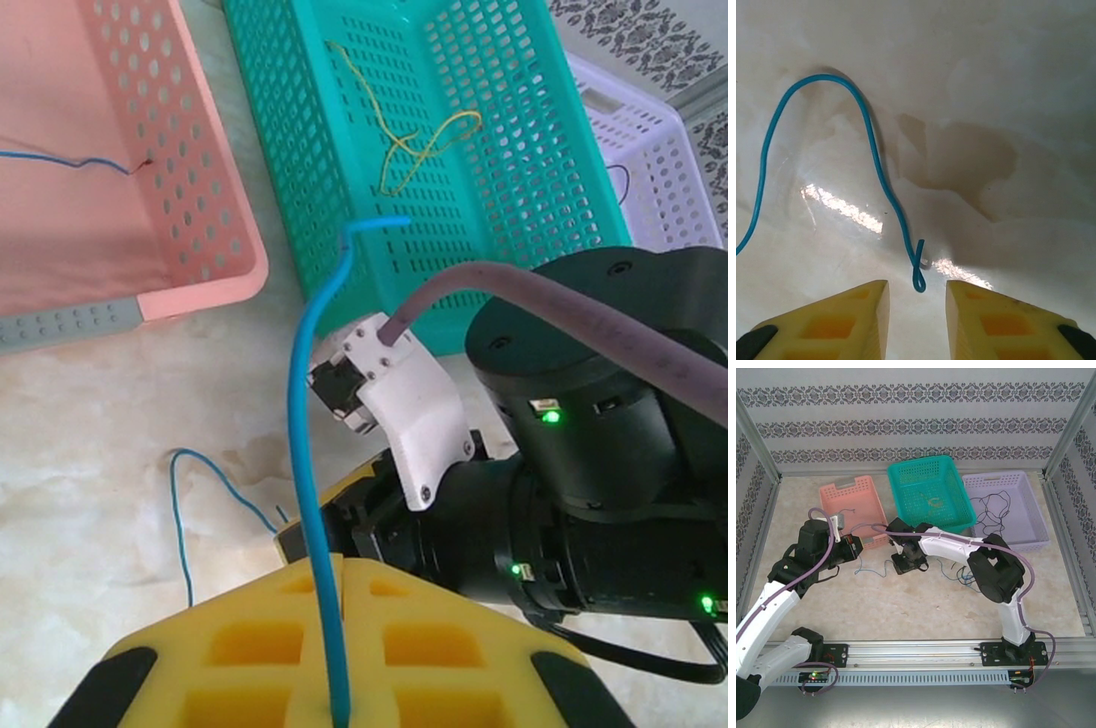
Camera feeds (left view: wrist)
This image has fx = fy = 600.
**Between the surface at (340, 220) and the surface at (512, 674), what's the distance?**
0.281 meters.

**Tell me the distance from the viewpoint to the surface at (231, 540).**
0.308 meters.

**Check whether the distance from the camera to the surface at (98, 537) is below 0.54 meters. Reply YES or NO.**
YES.

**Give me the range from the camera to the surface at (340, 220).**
0.318 meters.

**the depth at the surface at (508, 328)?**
0.171 meters.

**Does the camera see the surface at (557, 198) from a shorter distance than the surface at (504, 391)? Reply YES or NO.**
NO.

